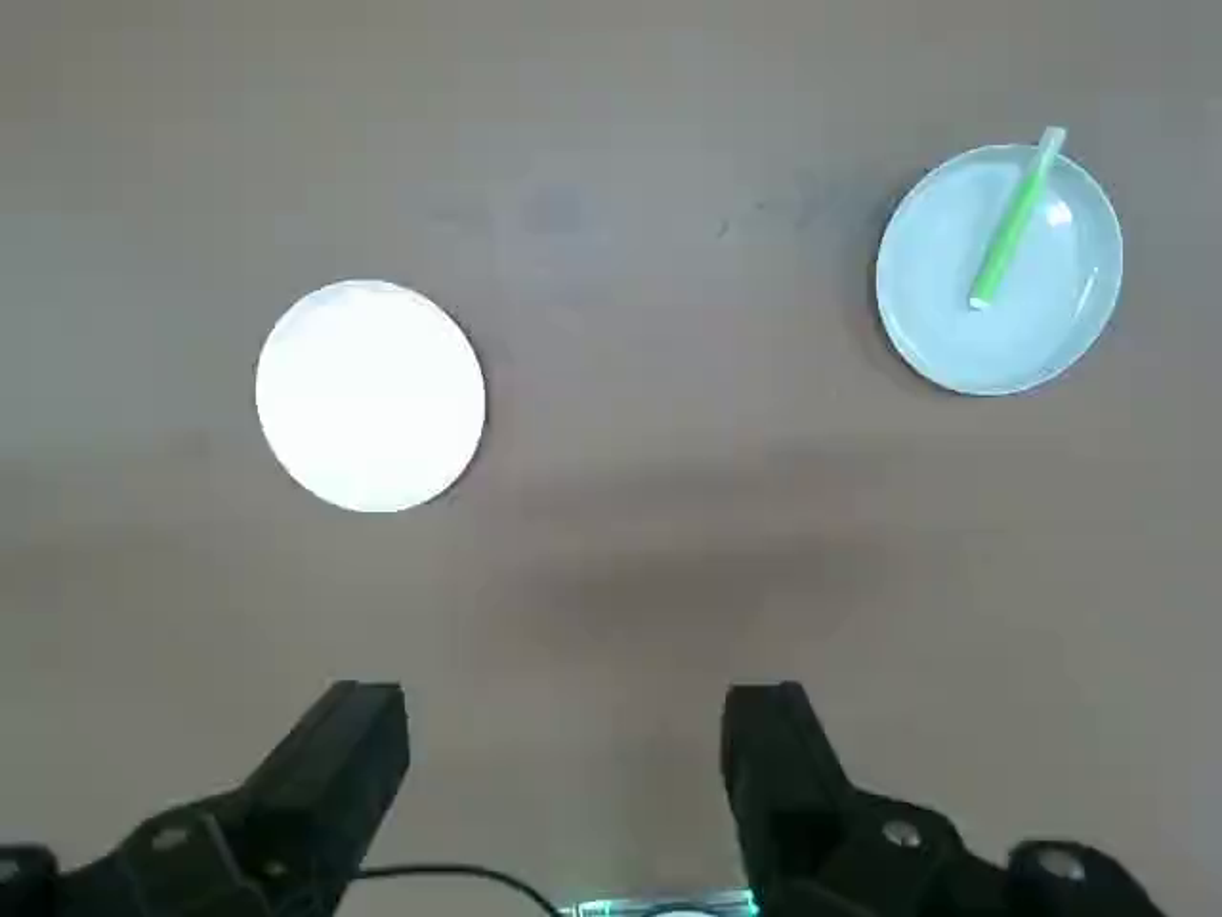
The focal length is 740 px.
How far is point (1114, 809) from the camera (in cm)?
65.0
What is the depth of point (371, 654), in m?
0.642
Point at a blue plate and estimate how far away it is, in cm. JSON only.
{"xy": [936, 289], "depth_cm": 57.0}
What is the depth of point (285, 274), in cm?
58.6
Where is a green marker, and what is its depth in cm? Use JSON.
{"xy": [1018, 218], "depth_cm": 54.6}
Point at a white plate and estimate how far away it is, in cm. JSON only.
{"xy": [371, 394], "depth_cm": 59.9}
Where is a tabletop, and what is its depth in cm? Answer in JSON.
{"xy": [613, 591], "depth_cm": 62.6}
